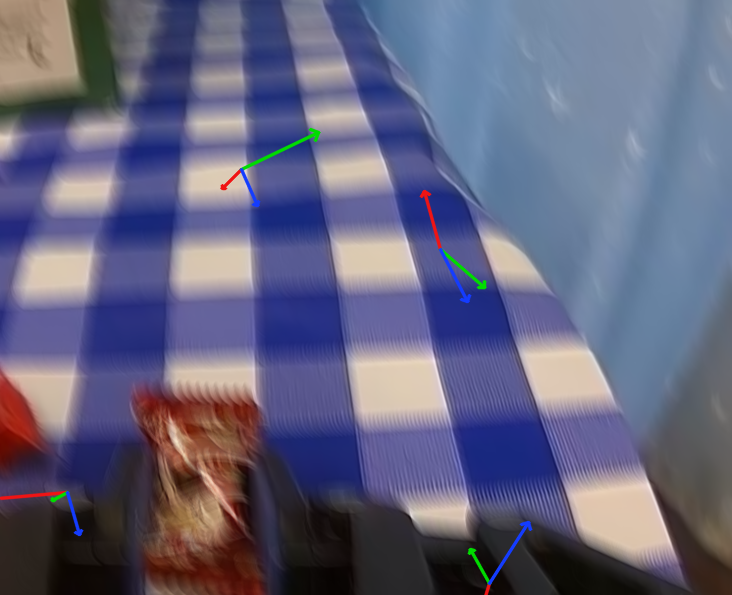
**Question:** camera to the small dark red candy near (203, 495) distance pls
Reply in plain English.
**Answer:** The camera is 13.3 cm from the small dark red candy near (203, 495).

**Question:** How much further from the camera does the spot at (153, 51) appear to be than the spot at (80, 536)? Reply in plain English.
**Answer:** The spot at (153, 51) is farther by 32.0 cm.

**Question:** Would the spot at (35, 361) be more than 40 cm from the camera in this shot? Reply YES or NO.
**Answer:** NO

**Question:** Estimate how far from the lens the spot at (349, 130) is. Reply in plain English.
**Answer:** I'd say 33.0 cm.

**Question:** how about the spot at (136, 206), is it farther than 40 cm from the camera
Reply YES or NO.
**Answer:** NO

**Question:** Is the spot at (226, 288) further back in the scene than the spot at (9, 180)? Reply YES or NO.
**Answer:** NO

